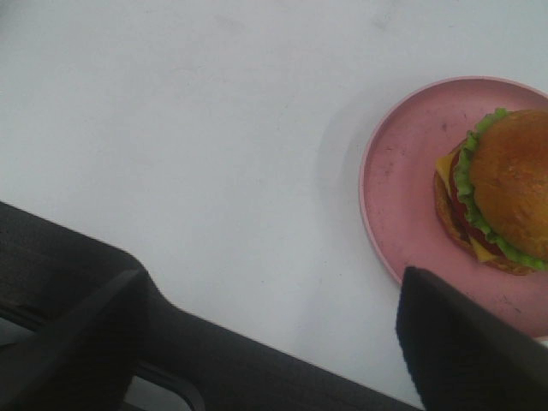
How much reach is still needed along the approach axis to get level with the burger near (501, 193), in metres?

0.150 m

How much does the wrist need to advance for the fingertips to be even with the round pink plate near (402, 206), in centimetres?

22.0 cm

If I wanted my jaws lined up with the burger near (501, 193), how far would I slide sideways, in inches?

right: 5.8 in

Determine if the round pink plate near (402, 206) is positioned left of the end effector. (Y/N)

N

